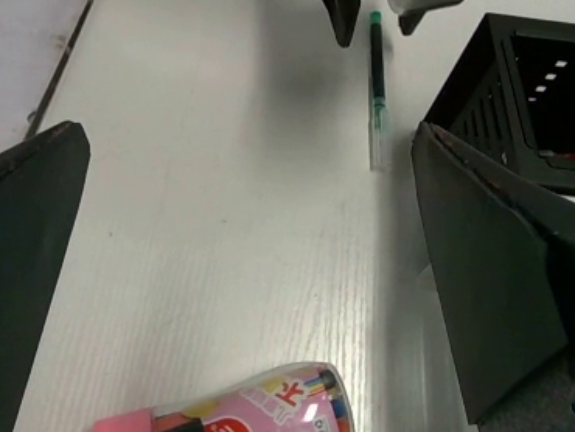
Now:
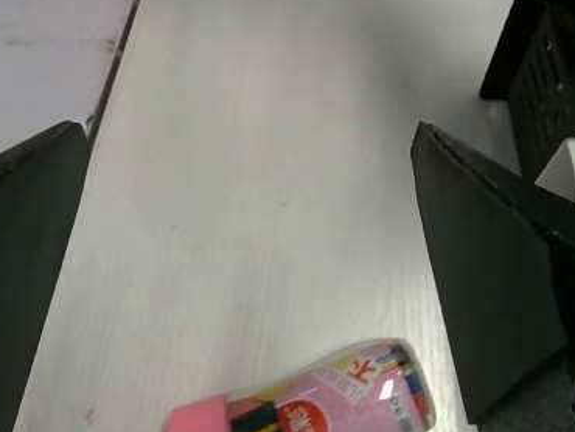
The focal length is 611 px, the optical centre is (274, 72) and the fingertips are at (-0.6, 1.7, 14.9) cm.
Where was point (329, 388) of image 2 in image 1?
[256, 408]
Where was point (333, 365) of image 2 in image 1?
[261, 386]
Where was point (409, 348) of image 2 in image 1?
[336, 373]
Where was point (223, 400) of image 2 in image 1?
[149, 414]
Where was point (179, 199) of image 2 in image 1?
[116, 207]
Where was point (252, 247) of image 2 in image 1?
[187, 262]
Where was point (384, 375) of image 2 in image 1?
[311, 398]
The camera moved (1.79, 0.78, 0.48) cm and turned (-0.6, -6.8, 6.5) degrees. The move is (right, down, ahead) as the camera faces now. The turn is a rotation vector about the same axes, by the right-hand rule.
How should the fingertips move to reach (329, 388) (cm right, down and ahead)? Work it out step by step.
Match in image 1: (256, 408)
Lens distortion: small
Without the rotation = (256, 408) rotated by (0.6, 6.8, -6.5) degrees = (366, 398)
Shift in x = 366 − 329 = 37 px
Pixels from centre = 366 − 274 = 92 px
Depth = (focal length × move right − pixels from centre × move ahead) / shift = (611 × 1.79 − 92 × 0.48) / 37 = (1093.69 − 44.16) / 37 = 1049.53 / 37 = 28.4 cm
Right of the camera = (x − centre x) × depth / focal length = (329 − 274) × 28.4 / 611 = 2.6 cm
Down from the camera = (y − centre y) × depth / focal length = (388 − 72) × 28.4 / 611 = 14.7 cm
Offset = (right, down, depth) − fingertips = (2.6, 14.7, 28.4) − (-0.6, 1.7, 14.9) = (3.2, 13.0, 13.5) cm
Would closing now pinch that exact spot? no
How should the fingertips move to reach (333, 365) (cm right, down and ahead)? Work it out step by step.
Match in image 1: (261, 386)
Lens distortion: small
Without the rotation = (261, 386) rotated by (0.6, 6.8, -6.5) degrees = (369, 376)
Shift in x = 369 − 333 = 36 px
Pixels from centre = 369 − 274 = 95 px
Depth = (focal length × move right − pixels from centre × move ahead) / shift = (611 × 1.79 − 95 × 0.48) / 36 = (1093.69 − 45.6) / 36 = 1048.09 / 36 = 29.1 cm
Right of the camera = (x − centre x) × depth / focal length = (333 − 274) × 29.1 / 611 = 2.8 cm
Down from the camera = (y − centre y) × depth / focal length = (365 − 72) × 29.1 / 611 = 14.0 cm
Offset = (right, down, depth) − fingertips = (2.8, 14.0, 29.1) − (-0.6, 1.7, 14.9) = (3.4, 12.3, 14.2) cm
Would closing now pinch that exact spot? no
